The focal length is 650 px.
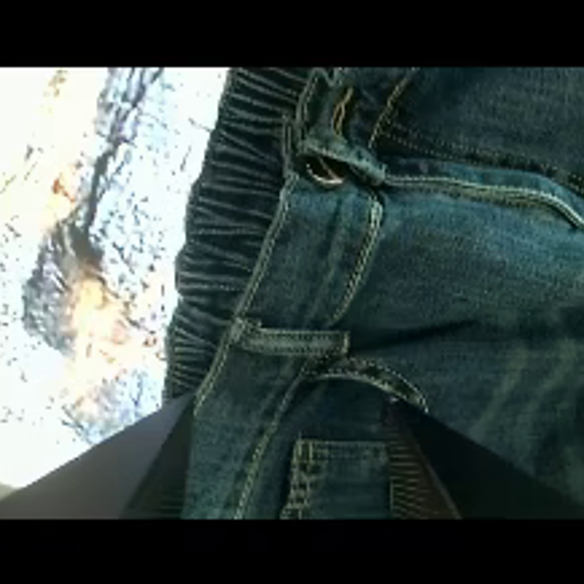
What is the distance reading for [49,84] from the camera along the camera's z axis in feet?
0.74

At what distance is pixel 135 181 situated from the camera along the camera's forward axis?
0.23 meters

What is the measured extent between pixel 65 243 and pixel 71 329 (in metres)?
0.03

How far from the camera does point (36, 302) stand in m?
0.23

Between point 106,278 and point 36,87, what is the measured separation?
0.07 meters

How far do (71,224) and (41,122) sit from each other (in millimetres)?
37

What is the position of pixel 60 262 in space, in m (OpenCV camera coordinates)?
(-0.083, -0.011, 0.230)

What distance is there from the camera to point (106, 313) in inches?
9.21

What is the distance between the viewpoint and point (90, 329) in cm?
23.4

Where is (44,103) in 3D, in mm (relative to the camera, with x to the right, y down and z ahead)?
(-87, -66, 225)

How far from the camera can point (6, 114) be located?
0.734ft

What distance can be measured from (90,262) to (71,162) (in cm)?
3.6

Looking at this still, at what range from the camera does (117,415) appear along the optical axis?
0.777ft

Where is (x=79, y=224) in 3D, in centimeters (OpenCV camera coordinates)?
(-7.6, -2.4, 23.0)

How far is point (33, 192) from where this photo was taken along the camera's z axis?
227mm

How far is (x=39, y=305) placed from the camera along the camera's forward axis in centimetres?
23.1
